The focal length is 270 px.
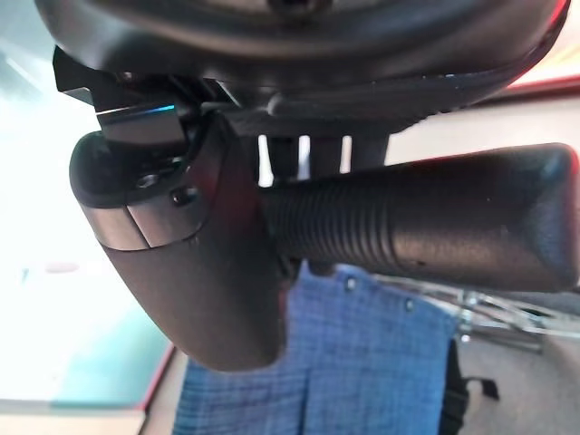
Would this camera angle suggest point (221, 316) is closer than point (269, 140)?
Yes

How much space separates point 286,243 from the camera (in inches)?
3.62

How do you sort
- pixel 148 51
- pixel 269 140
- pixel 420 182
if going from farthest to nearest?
pixel 269 140
pixel 420 182
pixel 148 51

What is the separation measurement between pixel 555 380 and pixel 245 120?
2.762 ft

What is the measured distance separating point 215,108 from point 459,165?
60 millimetres

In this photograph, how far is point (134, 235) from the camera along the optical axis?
0.06 meters

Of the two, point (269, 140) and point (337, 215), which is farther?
point (269, 140)

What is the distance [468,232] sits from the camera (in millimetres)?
60

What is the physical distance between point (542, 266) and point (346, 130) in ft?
0.19

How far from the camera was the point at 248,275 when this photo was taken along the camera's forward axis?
7.9 cm

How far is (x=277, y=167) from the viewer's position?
0.12 metres

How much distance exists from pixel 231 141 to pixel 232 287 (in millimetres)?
39

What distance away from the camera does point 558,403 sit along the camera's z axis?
550mm

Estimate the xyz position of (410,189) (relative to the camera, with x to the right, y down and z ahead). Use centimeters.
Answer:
(3.1, -0.9, 7.0)

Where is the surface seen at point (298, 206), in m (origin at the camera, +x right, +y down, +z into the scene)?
(0.003, -0.007, 0.090)

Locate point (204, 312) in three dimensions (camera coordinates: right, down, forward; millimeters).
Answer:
(-24, 24, 77)

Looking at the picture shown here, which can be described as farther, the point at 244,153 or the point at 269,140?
the point at 269,140

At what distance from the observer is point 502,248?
5.8 cm

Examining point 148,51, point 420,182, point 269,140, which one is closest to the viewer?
point 148,51

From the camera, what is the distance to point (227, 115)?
0.231ft

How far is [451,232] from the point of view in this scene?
0.06 m

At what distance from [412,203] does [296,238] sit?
3.7 centimetres
